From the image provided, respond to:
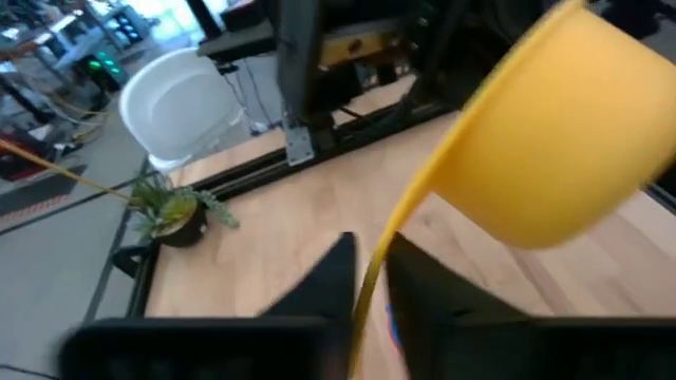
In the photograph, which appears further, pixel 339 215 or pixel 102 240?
pixel 102 240

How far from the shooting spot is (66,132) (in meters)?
4.04

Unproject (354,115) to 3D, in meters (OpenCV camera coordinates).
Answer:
(0.029, -0.172, 0.750)

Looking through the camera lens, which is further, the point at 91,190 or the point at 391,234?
the point at 91,190

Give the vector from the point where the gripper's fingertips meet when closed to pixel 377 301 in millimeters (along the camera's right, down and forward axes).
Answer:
(37, 120, 334)

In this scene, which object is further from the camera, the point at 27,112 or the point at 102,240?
the point at 27,112

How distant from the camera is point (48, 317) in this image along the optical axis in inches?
79.43

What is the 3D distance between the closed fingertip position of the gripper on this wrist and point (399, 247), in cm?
1.8

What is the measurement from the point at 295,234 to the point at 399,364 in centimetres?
26.8

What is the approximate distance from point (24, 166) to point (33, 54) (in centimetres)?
140.9

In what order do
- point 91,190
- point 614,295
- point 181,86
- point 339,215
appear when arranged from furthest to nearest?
point 91,190 > point 181,86 > point 339,215 > point 614,295

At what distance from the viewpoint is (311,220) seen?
0.58m

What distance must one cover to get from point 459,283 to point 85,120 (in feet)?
17.84

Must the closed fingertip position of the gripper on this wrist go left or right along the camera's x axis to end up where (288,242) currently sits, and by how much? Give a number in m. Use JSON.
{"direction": "left", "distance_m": 0.096}

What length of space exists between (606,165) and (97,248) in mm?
2921

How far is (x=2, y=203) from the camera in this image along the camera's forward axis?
11.178 feet

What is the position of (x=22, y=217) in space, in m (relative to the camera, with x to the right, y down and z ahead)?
(-2.860, 0.216, 3.041)

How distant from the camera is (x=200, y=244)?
2.067 ft

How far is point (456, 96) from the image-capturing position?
0.511 ft

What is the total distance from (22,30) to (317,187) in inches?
209.48

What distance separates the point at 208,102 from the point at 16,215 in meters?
3.08

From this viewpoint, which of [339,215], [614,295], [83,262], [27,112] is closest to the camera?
[614,295]

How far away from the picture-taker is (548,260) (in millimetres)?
411

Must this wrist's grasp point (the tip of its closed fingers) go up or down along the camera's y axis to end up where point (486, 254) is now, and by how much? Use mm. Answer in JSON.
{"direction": "down", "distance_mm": 60}

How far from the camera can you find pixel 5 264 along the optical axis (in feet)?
8.44

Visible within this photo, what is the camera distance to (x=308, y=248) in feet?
1.78

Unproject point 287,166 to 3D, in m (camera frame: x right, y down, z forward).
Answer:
(-0.107, -0.056, 0.693)
